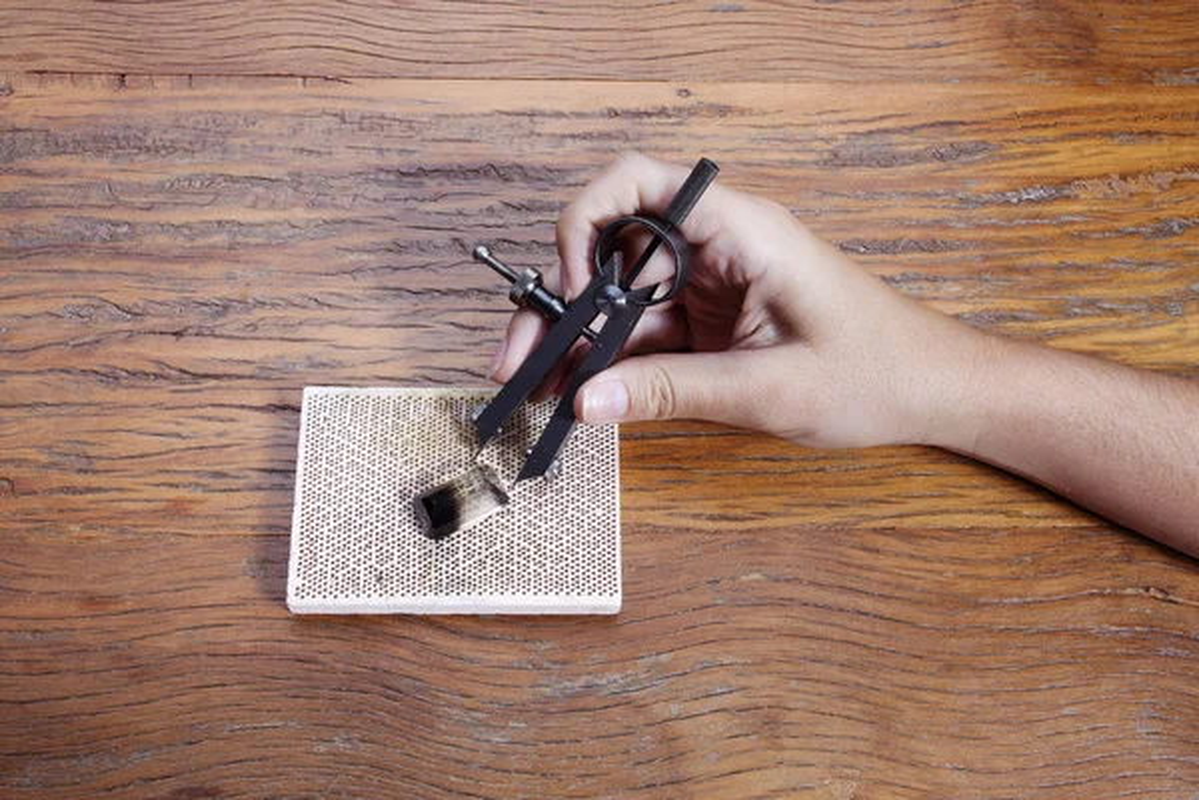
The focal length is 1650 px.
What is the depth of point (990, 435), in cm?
69.8
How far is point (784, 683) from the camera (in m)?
0.67
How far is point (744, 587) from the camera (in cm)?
68.3
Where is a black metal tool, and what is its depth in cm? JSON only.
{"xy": [586, 311], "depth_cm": 63.8}
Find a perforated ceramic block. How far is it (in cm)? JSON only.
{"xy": [468, 565], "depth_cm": 66.1}
